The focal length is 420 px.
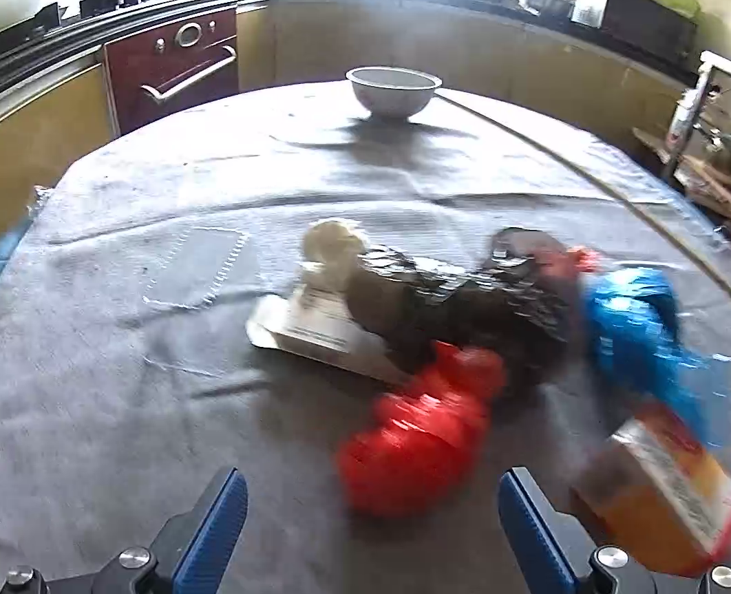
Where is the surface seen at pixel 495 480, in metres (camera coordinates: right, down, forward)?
(0.064, 0.088, 0.185)

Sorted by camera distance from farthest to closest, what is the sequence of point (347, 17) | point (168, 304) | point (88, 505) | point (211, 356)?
point (347, 17) > point (168, 304) > point (211, 356) > point (88, 505)

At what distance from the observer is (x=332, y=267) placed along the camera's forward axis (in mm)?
246

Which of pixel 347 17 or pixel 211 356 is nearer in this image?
pixel 211 356

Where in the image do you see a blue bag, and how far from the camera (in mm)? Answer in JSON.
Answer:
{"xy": [639, 332], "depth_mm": 179}

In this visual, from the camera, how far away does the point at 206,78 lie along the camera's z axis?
86.5 cm

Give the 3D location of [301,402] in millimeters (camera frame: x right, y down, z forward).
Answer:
(-33, 54, 210)

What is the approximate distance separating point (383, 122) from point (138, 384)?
433 mm

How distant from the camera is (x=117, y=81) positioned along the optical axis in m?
0.559

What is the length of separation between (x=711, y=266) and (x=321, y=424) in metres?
0.465

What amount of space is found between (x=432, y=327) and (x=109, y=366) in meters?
0.187

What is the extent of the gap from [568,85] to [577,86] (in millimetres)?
36

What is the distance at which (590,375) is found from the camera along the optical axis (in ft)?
0.780

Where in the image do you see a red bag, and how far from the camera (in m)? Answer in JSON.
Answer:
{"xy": [419, 442], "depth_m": 0.152}

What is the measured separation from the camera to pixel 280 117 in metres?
0.512

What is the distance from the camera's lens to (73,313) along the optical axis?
0.245 metres

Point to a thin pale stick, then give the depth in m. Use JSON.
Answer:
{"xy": [598, 184], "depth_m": 0.460}

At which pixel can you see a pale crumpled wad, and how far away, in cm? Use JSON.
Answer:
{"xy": [333, 242], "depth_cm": 25.4}

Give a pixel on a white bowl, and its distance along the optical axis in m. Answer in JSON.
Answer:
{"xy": [392, 92], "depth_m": 0.470}

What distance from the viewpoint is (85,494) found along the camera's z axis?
0.159 m

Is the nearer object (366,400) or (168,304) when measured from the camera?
(366,400)

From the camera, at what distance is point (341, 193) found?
36.5 centimetres

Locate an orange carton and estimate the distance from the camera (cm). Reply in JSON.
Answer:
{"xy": [660, 504], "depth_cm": 13.3}
